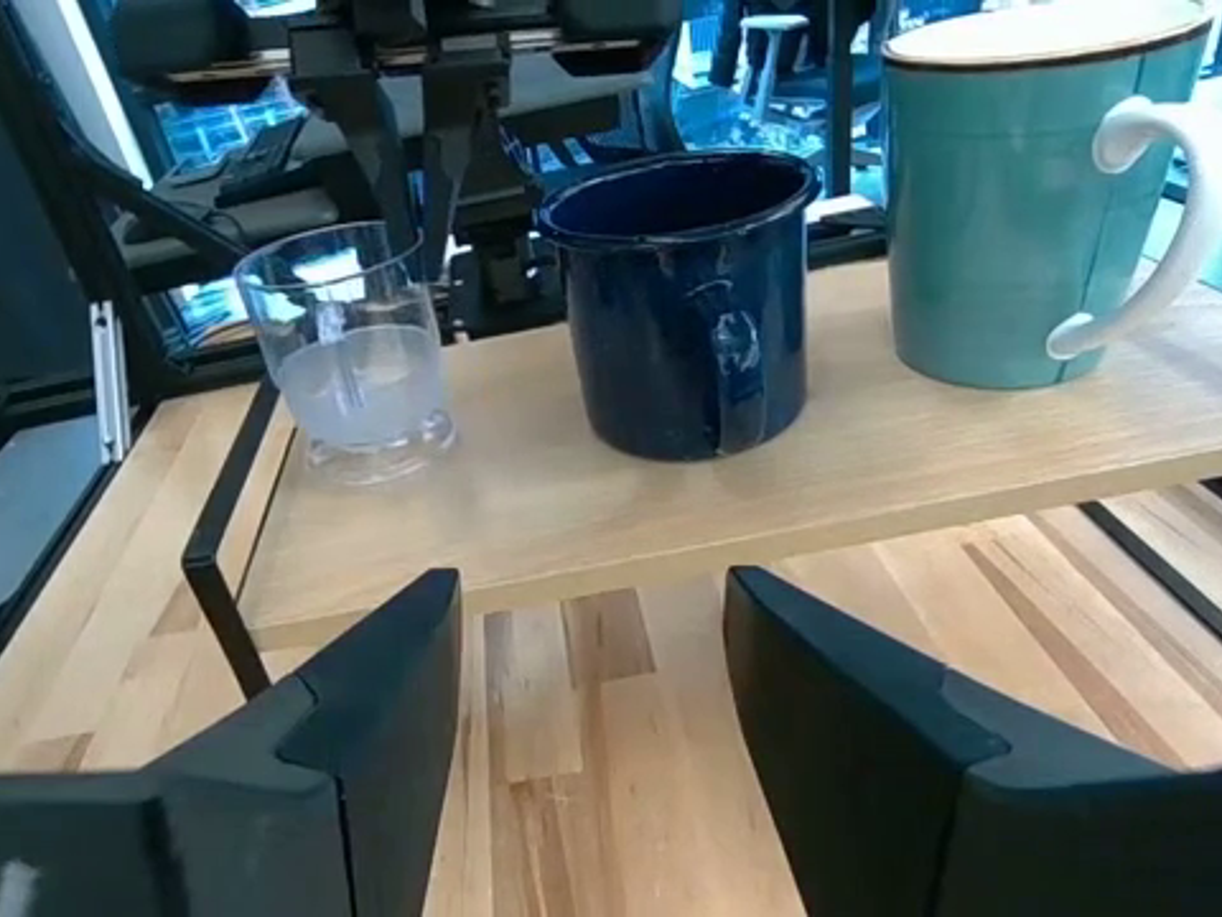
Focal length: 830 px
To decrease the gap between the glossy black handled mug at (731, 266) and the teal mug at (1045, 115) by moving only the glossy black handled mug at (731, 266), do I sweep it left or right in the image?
right

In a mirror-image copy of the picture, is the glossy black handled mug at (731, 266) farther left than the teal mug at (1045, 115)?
no

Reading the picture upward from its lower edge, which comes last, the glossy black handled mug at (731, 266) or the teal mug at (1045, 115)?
the teal mug

